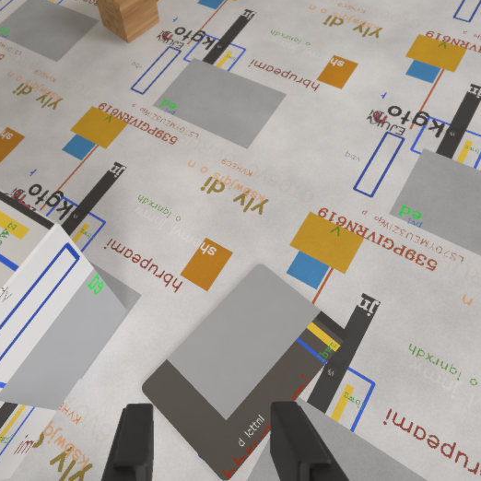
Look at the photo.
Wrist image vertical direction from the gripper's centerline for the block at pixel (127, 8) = Up.
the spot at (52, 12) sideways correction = Left: 4.1 inches.
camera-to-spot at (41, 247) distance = 4.9 inches.
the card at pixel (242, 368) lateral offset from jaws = Right: 0.8 inches.
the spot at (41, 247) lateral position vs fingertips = Left: 2.0 inches.
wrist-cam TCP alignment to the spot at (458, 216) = Right: 5.4 inches and up: 2.1 inches.
